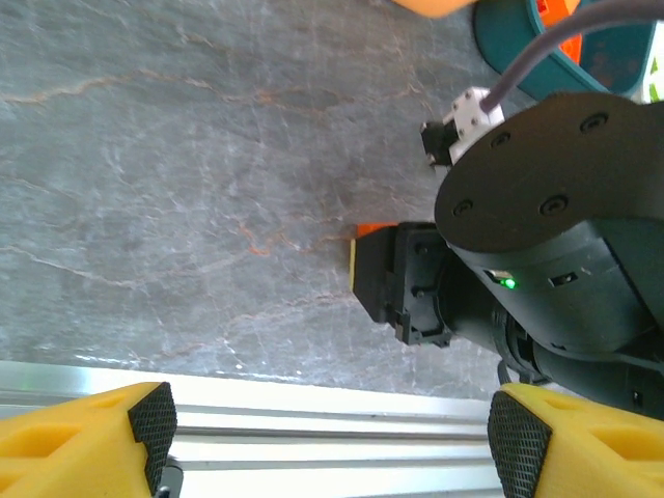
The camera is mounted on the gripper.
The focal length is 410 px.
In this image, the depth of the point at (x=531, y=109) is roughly 12.3 centimetres.
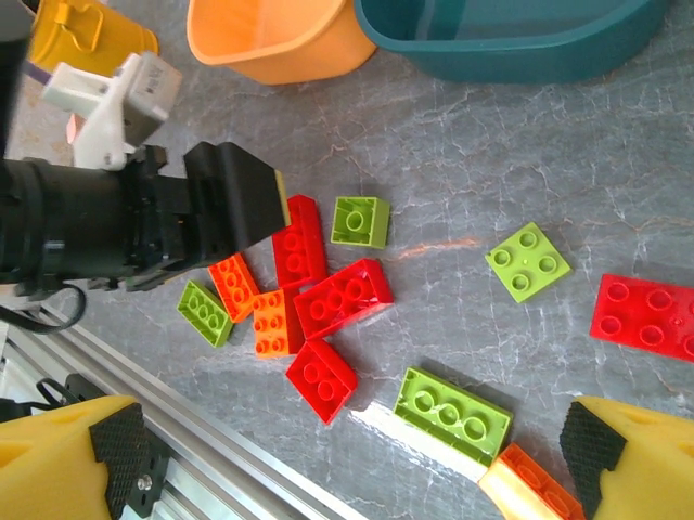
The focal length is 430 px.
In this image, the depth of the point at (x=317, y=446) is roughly 30.3 centimetres.
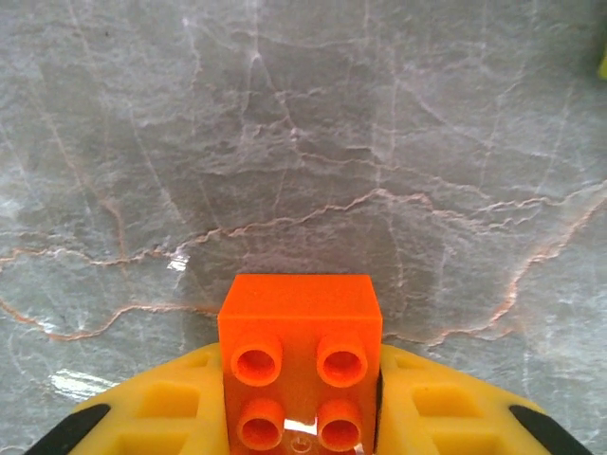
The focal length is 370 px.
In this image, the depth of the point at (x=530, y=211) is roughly 8.5 centimetres.
